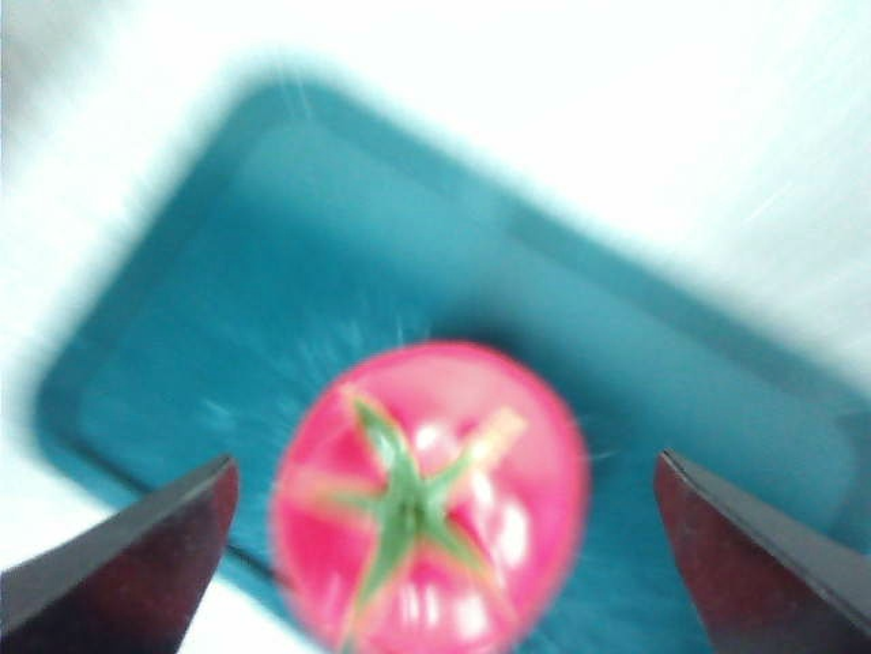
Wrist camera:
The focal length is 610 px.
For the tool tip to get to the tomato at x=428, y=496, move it 5 millimetres to the left, 14 millimetres down and 11 millimetres forward.
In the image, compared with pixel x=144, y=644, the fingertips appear higher.
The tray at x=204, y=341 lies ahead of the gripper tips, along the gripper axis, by 86 millimetres.
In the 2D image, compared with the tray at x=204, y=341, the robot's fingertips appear lower.
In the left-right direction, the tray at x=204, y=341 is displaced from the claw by 82 millimetres to the left.
